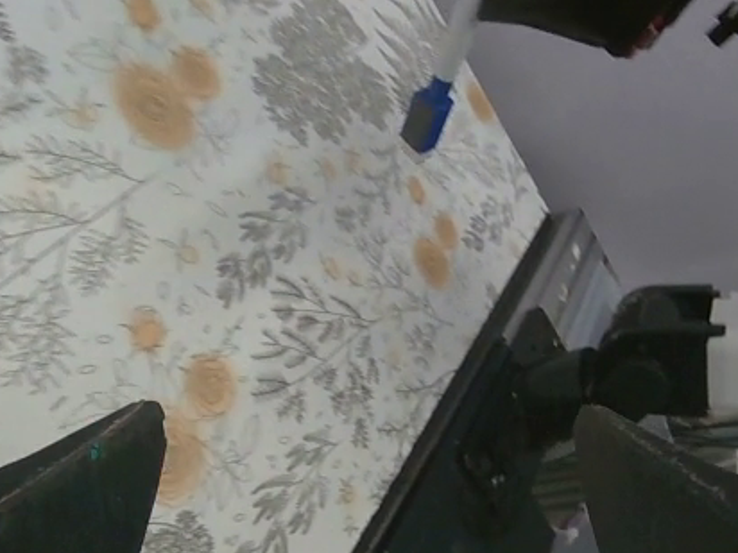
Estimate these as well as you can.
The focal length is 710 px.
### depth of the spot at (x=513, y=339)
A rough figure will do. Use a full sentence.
Along the camera's viewing axis, the spot at (x=513, y=339) is 54 centimeters out.

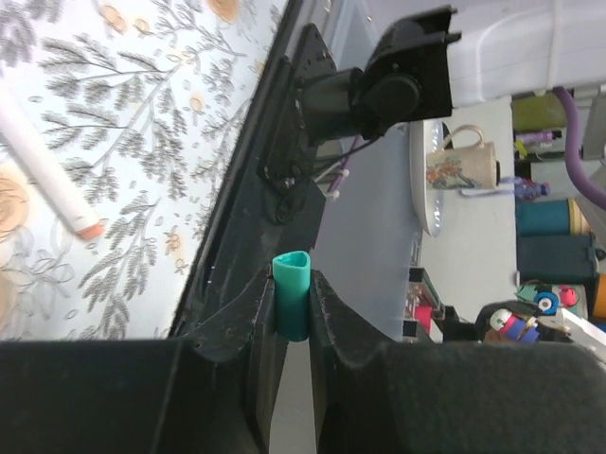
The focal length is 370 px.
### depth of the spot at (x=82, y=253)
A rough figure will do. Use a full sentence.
Along the camera's viewing axis, the spot at (x=82, y=253) is 18 centimeters out.

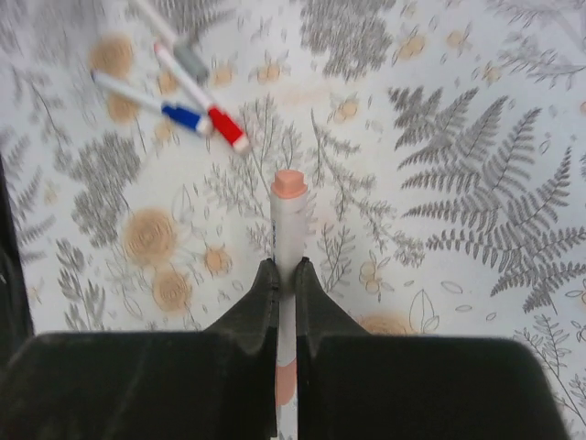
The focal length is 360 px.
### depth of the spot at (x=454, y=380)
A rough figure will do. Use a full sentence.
Along the camera's viewing axis, the spot at (x=454, y=380) is 3 centimeters out.

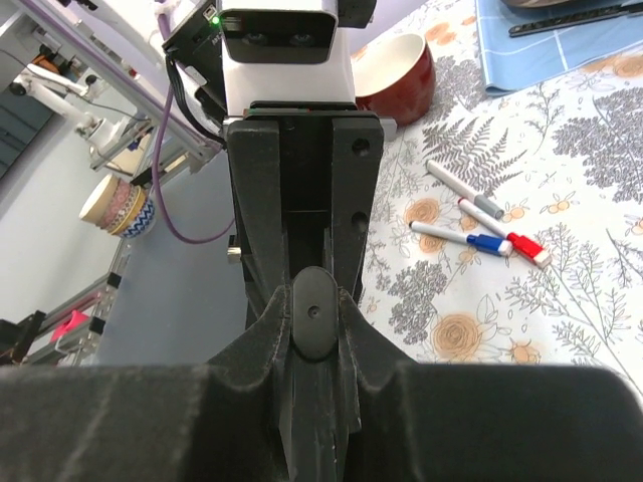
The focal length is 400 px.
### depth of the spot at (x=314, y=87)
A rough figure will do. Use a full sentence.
Along the camera's viewing axis, the spot at (x=314, y=87) is 18 centimeters out.

